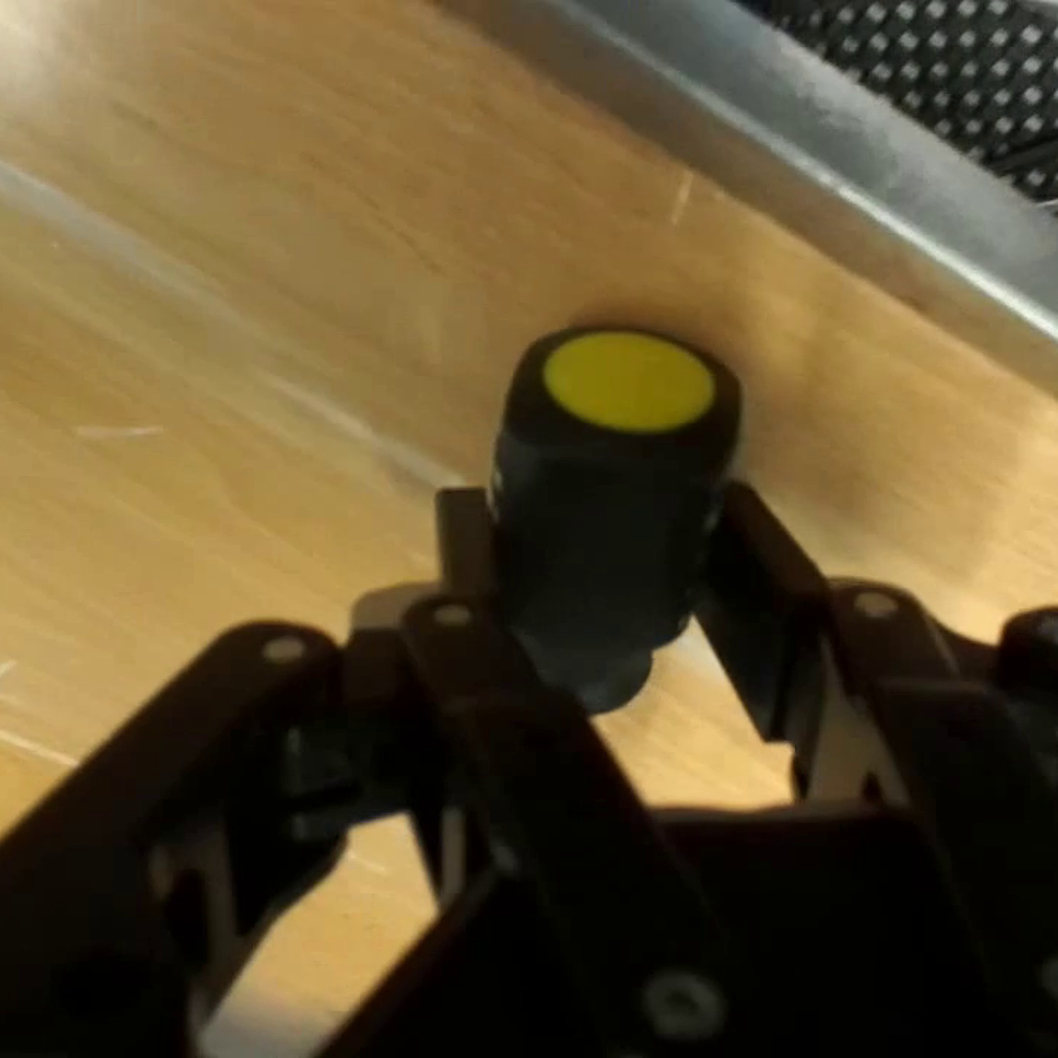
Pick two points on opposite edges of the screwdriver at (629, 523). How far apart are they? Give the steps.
Real size ~ 3.0 cm
Edge pixels: (492, 486), (706, 544)
Apparent size = sqrt((706 - 492)**2 + (544 - 486)**2) = 222 px
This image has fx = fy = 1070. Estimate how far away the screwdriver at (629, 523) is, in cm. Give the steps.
Depth = focal length * real size / apparent size = 1070 * 3.0 / 222 = 14.5 cm
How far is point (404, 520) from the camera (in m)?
0.187
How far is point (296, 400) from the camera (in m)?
0.175
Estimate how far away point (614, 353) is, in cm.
14.4
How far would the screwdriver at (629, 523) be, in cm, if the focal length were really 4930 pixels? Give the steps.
Depth = focal length * real size / apparent size = 4930 * 3.0 / 222 = 66.6 cm
